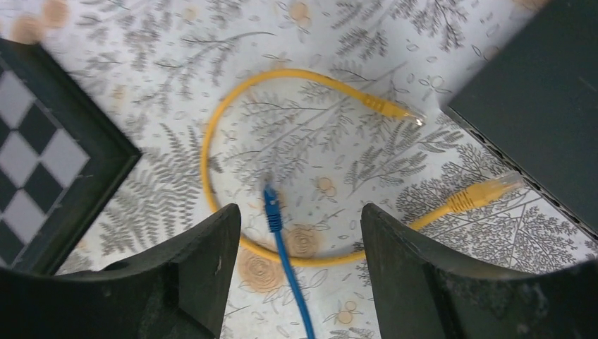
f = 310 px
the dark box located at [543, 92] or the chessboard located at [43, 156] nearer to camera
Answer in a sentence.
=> Between the dark box located at [543, 92] and the chessboard located at [43, 156], the one that comes first in depth is the dark box.
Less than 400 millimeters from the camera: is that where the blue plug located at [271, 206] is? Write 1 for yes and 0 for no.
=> 1
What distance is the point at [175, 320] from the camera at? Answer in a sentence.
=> In this image, the depth of the point at [175, 320] is roughly 76 millimeters.
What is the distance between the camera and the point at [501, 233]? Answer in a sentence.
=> The point at [501, 233] appears at a camera distance of 207 millimeters.
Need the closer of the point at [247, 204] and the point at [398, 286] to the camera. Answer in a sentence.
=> Measured from the camera, the closer of the point at [247, 204] and the point at [398, 286] is the point at [398, 286].
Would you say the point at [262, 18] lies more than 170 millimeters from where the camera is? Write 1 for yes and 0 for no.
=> 1
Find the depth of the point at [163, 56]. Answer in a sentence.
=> In this image, the depth of the point at [163, 56] is roughly 258 millimeters.
